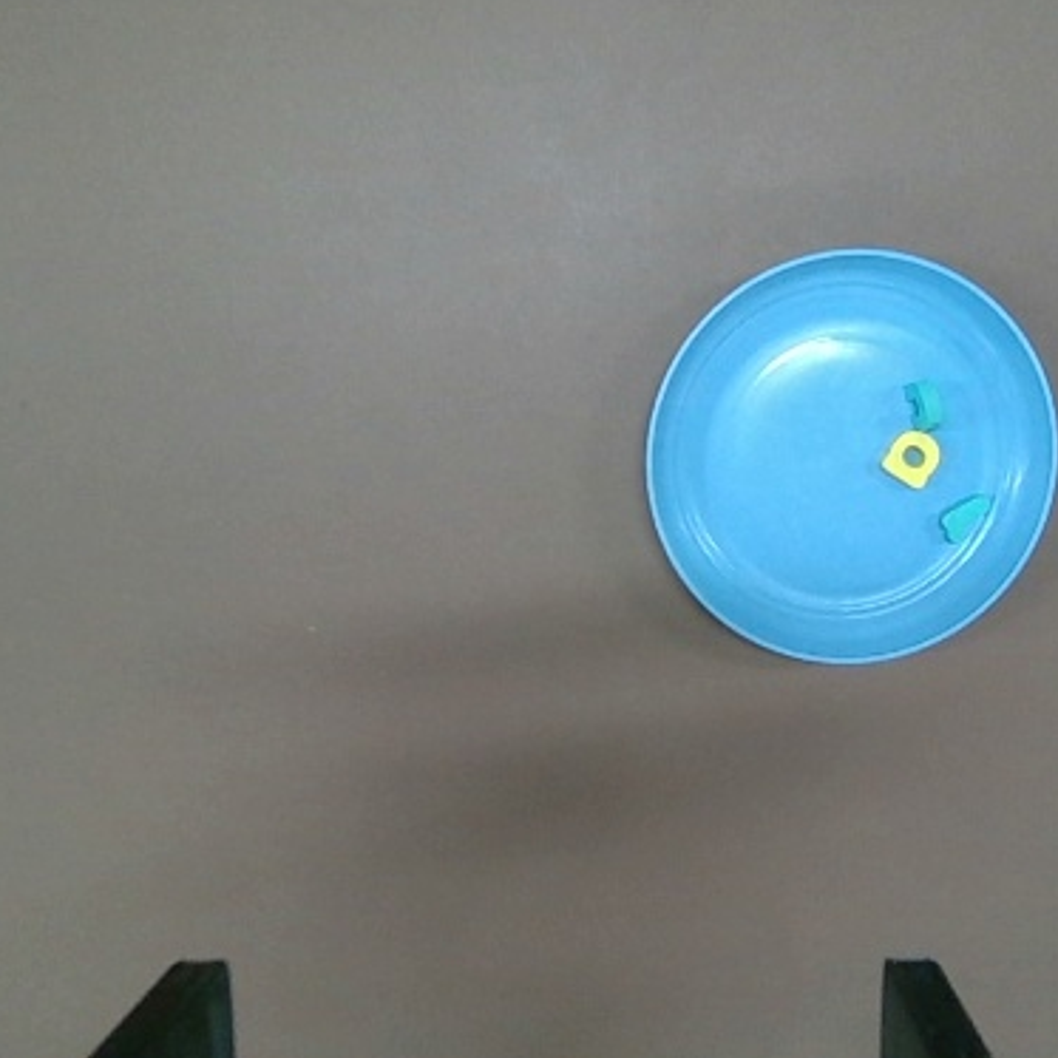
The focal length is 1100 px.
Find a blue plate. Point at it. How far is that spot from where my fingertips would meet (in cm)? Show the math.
Where the fingertips would meet: pixel (561, 984), depth ≈ 16.4 cm
Blue plate: pixel (795, 540), depth ≈ 54.5 cm
Ahead = object depth - fingertip depth = 54.5 - 16.4 = 38.1 cm
Right of the fingertips ≈ 9.2 cm
Down from the fingertips ≈ -7.6 cm
Distance = √(ahead² + right² + down²) = √(38.1² + 9.2² + (-7.6)²) = 39.9 cm
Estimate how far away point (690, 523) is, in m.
0.537
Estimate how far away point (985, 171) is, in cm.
52.3
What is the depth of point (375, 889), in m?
0.579
